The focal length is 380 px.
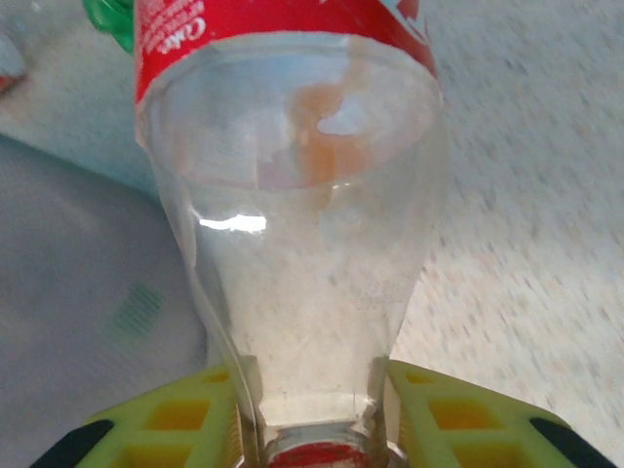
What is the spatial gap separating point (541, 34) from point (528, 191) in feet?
0.260

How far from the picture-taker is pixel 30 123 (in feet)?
1.075

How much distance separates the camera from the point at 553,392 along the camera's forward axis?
0.535ft

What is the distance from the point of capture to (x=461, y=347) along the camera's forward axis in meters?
0.179

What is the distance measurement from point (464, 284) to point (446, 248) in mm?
19

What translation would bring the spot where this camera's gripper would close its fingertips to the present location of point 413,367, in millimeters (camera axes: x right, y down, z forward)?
(21, -6, -8)

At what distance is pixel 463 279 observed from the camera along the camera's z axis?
18.3 centimetres

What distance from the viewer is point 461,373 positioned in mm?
177

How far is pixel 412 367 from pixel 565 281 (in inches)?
4.81

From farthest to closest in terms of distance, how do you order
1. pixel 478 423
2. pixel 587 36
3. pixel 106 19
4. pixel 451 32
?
pixel 106 19 → pixel 451 32 → pixel 587 36 → pixel 478 423

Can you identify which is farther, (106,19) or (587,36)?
(106,19)

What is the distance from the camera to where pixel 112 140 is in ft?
0.942

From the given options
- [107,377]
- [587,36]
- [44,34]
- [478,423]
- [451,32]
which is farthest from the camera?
[44,34]

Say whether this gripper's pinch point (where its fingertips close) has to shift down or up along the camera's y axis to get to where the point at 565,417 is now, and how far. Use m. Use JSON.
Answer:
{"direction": "down", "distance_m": 0.042}

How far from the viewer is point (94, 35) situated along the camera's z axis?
314 millimetres

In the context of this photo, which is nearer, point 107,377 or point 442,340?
point 107,377

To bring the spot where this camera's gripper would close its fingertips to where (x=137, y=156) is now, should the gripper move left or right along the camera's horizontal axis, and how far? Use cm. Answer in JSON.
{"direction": "left", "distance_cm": 12.9}

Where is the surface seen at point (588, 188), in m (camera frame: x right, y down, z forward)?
(0.123, -0.022, 0.169)

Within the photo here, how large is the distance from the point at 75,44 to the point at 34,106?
6.5 centimetres

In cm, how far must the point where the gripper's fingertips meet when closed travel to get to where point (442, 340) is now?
10.9

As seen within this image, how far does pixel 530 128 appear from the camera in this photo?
18.1 centimetres

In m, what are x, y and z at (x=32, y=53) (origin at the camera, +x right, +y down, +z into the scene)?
(-0.254, -0.167, 0.341)

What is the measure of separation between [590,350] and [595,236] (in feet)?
0.161

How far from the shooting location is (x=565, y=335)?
165 millimetres

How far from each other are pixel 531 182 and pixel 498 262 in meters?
0.041

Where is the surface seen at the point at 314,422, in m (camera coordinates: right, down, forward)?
(0.000, 0.032, 0.066)
